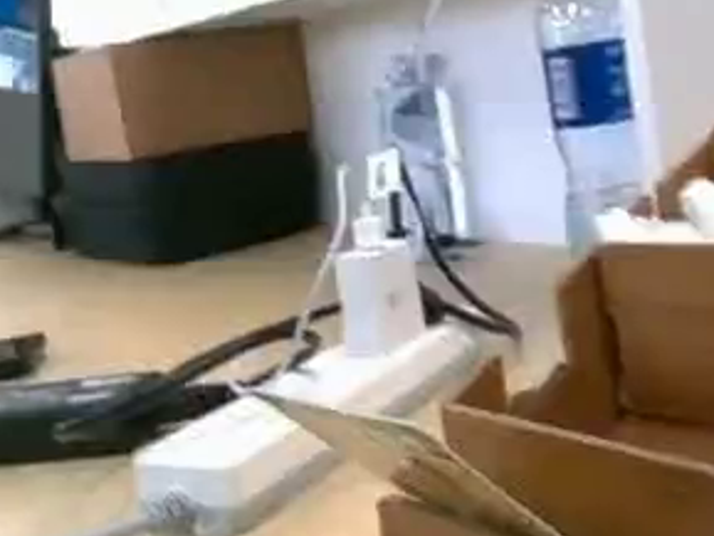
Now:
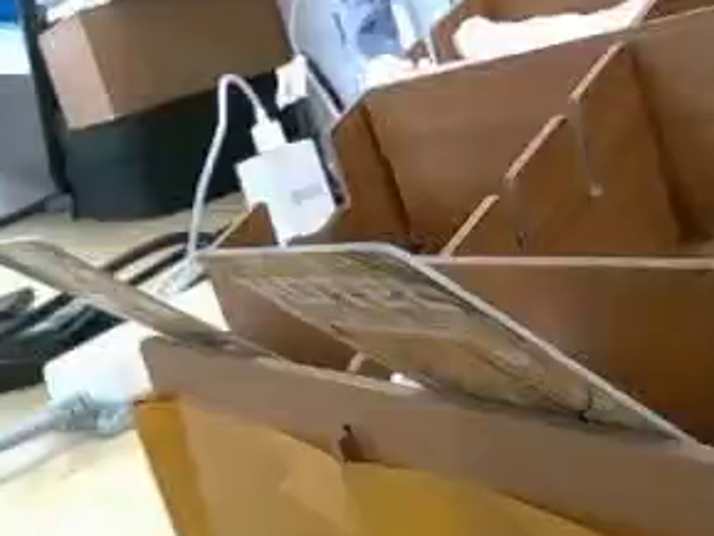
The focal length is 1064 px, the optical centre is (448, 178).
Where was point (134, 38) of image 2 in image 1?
[163, 81]
